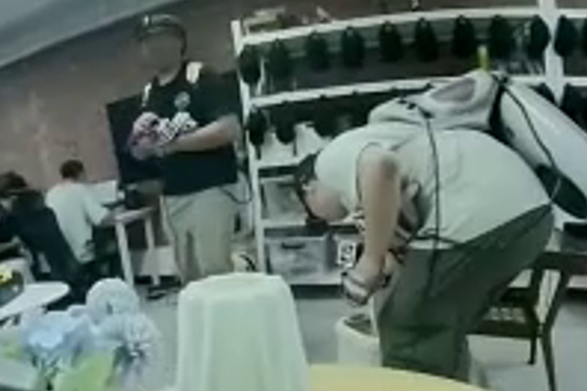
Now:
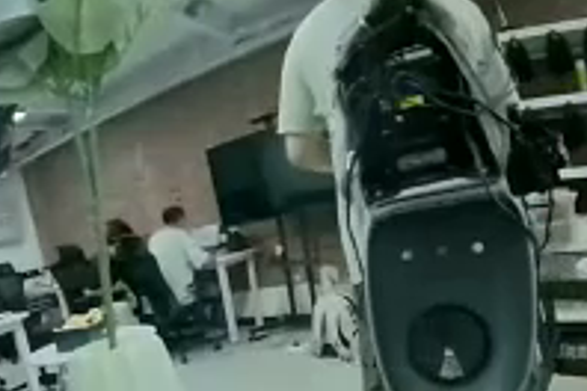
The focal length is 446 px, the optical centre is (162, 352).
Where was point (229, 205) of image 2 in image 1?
[127, 162]
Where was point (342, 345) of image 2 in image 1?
hidden
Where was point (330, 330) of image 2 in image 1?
hidden
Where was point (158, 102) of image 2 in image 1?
[57, 51]
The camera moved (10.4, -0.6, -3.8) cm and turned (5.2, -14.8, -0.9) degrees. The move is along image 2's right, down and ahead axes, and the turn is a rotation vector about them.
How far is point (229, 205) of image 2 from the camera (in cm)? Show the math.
Match in image 1: (127, 162)
Lens distortion: too large to triangulate
Depth: about 377.7 cm
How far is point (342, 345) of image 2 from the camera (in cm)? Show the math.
Match in image 1: hidden, so can't triangulate
Depth: about 279.4 cm
